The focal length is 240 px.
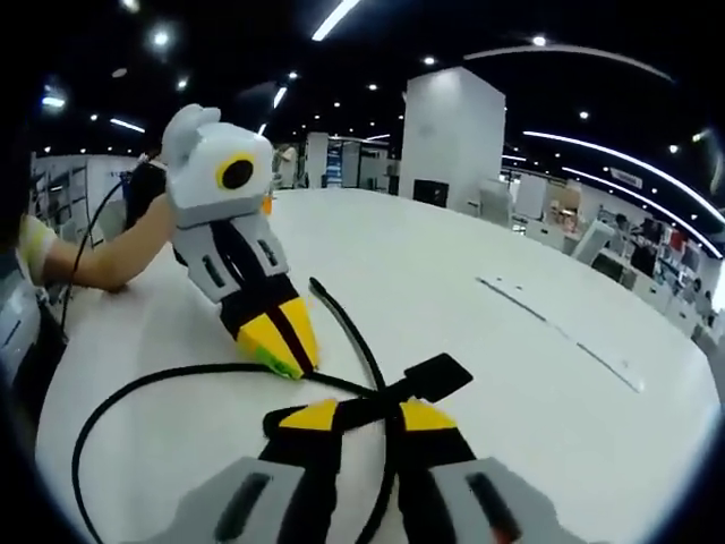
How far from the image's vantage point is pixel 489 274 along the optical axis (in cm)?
34.9

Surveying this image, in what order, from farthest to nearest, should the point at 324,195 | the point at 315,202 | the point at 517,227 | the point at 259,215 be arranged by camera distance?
the point at 517,227
the point at 324,195
the point at 315,202
the point at 259,215

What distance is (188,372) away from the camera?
132 millimetres

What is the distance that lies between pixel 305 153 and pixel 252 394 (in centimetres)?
653.5

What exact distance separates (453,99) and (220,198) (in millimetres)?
3081

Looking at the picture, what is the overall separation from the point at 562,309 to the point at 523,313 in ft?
0.300

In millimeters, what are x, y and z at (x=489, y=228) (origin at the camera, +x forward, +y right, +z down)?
(768, 453, -211)

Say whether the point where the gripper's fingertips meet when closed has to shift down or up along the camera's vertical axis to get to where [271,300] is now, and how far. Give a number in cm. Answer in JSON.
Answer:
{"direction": "up", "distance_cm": 4.6}

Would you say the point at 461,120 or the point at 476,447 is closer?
the point at 476,447

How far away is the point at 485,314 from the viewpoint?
0.799 ft

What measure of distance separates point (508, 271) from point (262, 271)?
39.5 cm

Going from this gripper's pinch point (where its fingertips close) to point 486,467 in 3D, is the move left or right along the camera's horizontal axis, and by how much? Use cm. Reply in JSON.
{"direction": "right", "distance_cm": 2.1}

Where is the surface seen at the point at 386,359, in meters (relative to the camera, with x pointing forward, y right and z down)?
(0.176, 0.016, 0.056)

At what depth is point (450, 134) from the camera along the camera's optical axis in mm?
2243

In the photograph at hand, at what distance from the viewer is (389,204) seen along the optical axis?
3.298 feet

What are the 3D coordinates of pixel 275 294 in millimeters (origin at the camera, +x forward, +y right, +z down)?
(152, -60, 5)

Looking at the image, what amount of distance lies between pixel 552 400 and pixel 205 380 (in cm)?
26.4

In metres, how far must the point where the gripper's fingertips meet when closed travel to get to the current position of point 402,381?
0.033

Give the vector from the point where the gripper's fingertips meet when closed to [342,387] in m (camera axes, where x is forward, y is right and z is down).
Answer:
(0.018, -0.026, 0.011)

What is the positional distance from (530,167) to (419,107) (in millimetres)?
4002

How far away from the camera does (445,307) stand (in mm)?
251

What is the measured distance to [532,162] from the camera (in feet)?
13.781

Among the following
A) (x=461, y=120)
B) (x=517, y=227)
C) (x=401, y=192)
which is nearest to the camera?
(x=517, y=227)

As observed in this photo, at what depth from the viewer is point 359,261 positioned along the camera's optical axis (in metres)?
0.357

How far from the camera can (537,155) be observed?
3.911 m

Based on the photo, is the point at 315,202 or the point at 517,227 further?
the point at 517,227
